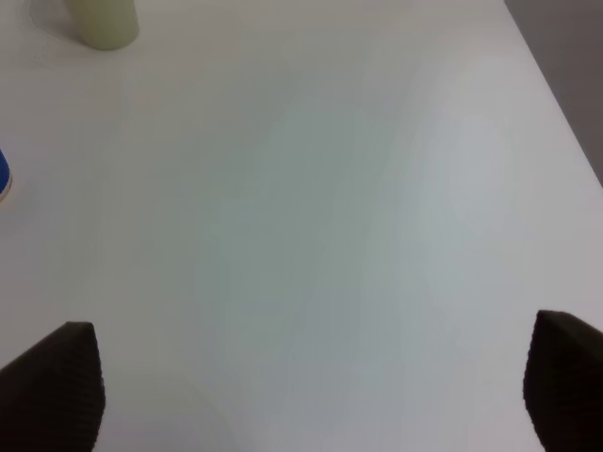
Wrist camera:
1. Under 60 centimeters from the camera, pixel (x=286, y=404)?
Yes
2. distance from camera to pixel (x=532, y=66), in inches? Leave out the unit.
20.7
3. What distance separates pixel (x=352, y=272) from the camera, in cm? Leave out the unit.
38.0
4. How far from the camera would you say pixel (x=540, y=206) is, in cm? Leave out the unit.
42.1
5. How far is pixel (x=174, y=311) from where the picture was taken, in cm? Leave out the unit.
35.7
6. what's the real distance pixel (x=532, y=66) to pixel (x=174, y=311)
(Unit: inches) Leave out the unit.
15.3
